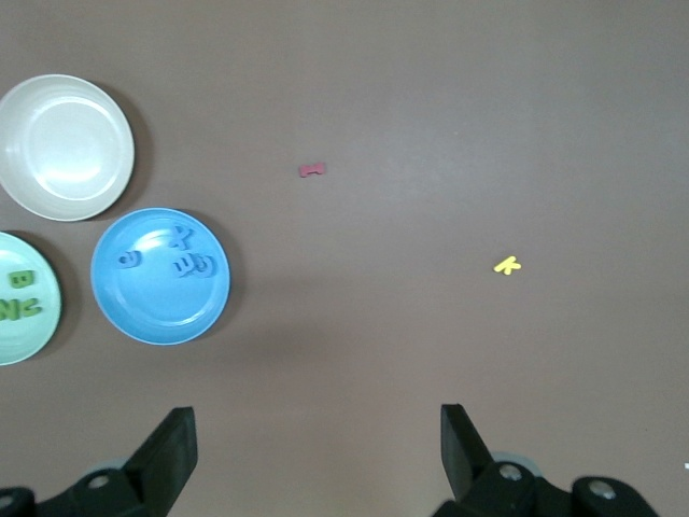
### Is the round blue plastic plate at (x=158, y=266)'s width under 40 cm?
yes

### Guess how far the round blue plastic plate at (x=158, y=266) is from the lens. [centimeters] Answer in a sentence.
Along the camera's viewing axis, the round blue plastic plate at (x=158, y=266) is 60.7 cm out.

